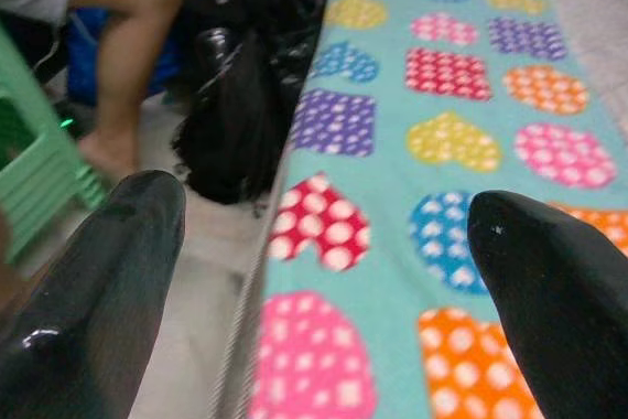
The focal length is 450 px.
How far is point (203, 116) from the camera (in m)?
0.955
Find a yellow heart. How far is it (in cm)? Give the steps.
Location: (443, 139)
Edge pixels: (407, 132), (499, 146)
Size in the image = √((499 - 407)² + (146 - 132)²) = 93 px
Real size ≈ 12.5 cm
Depth = focal length · real size / size in the image = 450 · 12.5 / 93 = 60.5 cm
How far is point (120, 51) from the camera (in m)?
0.815
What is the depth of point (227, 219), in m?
1.016
